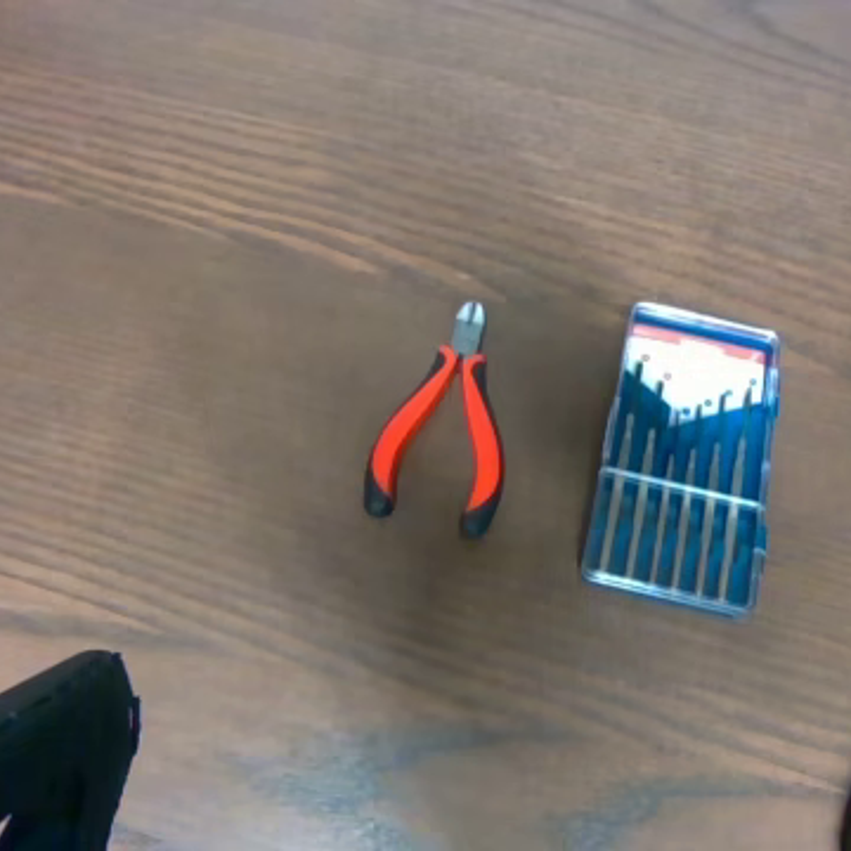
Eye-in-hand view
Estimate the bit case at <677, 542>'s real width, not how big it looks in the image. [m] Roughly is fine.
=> 0.07 m.
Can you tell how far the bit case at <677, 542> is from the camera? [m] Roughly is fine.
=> 0.32 m.
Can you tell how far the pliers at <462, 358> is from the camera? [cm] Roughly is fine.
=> 34 cm.
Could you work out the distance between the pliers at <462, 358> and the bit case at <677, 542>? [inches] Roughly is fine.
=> 5 in.
